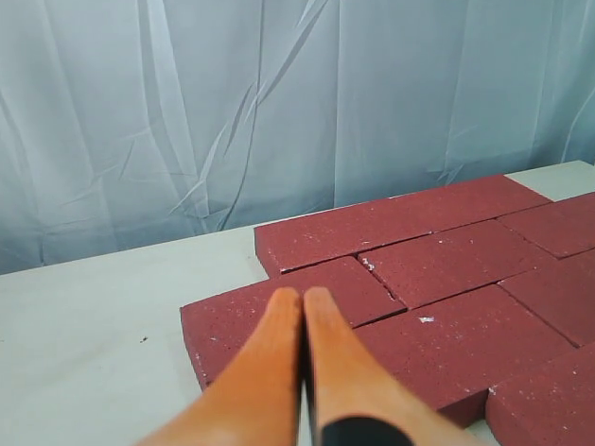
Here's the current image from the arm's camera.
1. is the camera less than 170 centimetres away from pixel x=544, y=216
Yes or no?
Yes.
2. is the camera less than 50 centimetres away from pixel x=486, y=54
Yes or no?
No.
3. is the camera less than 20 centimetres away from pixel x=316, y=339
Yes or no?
Yes.
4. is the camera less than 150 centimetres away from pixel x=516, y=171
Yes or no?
Yes.
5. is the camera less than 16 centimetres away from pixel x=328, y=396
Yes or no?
Yes.
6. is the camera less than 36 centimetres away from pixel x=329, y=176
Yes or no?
No.
